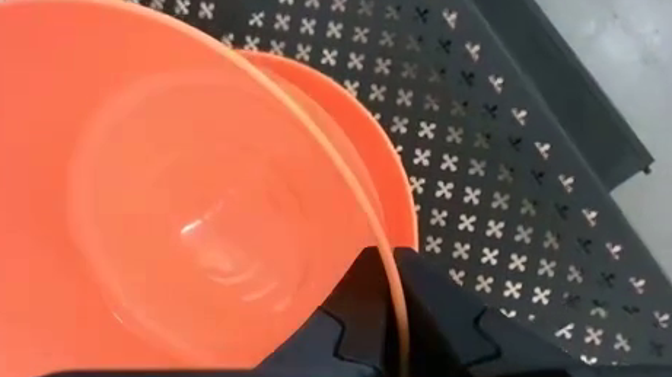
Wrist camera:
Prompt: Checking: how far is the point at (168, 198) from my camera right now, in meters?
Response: 0.143 m

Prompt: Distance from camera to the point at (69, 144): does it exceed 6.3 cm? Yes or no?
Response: Yes

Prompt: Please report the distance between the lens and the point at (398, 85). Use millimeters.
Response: 194 mm

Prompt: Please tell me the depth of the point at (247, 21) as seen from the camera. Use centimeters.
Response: 20.4 cm

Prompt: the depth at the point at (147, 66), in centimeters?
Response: 11.8 cm

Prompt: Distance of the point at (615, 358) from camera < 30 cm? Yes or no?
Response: Yes

